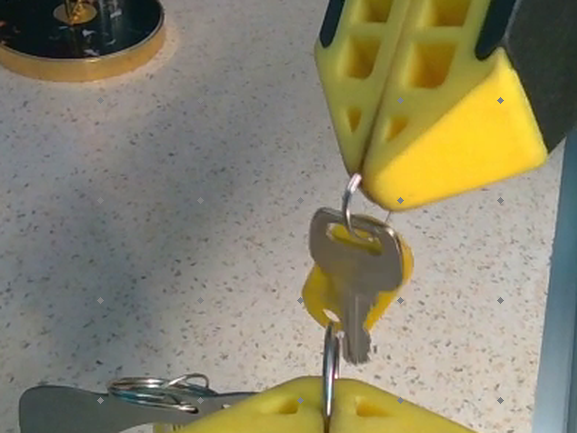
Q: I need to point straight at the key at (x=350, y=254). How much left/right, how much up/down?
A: right by 0.2 inches, up by 0.4 inches
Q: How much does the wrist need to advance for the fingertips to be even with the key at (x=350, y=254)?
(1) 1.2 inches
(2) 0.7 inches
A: 1
